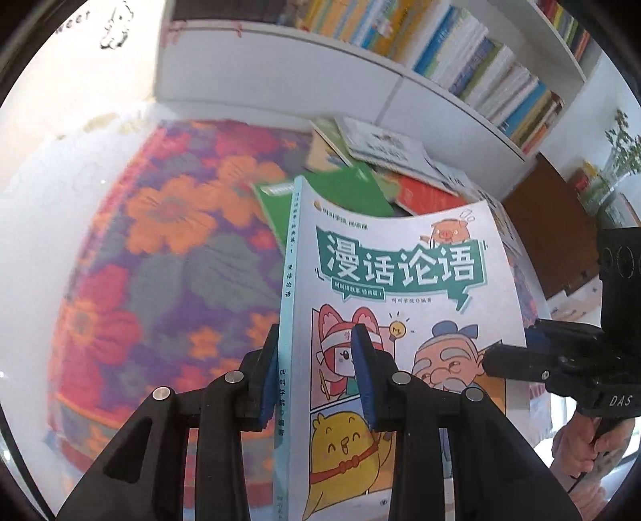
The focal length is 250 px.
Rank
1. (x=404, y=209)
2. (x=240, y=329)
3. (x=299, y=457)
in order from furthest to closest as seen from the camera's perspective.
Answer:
(x=404, y=209) > (x=240, y=329) > (x=299, y=457)

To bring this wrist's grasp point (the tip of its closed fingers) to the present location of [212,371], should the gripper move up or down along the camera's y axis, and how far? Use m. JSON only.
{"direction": "down", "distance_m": 0.045}

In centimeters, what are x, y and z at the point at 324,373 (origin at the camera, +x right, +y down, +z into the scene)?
(0.3, 5.4, 11.7)

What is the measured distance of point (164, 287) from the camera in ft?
0.598

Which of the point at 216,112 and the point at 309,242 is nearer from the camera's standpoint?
the point at 309,242

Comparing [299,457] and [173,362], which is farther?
[173,362]

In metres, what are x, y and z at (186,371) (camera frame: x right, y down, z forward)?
(-0.101, 0.080, 0.157)

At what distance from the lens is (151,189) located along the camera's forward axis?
0.763ft

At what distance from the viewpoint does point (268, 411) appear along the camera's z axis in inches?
2.91

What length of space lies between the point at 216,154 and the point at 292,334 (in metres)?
0.291

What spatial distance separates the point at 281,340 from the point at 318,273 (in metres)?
0.047

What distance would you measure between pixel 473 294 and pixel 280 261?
0.571ft

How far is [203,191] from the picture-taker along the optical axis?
25.5cm

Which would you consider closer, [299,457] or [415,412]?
[415,412]

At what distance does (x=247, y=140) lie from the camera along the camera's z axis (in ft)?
1.089

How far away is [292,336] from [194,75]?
1.754 feet

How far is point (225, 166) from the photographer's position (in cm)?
28.7

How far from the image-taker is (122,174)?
0.233 m

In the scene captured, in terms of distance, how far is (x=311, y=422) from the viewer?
0.101 m

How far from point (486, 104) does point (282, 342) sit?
725 mm

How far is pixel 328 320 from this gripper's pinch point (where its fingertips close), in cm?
0.9

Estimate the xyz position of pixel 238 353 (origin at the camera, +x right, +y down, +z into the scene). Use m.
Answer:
(-0.062, 0.068, 0.179)

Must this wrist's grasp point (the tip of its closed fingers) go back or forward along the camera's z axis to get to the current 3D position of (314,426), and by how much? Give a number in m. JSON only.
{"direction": "back", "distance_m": 0.030}

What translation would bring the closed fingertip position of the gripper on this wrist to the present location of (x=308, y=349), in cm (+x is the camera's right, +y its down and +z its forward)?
(-0.5, 0.6, -1.2)

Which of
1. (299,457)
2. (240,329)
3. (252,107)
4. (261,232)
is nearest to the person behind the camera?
(299,457)

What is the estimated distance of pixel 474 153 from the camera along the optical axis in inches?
20.44

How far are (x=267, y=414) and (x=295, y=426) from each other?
0.036 m
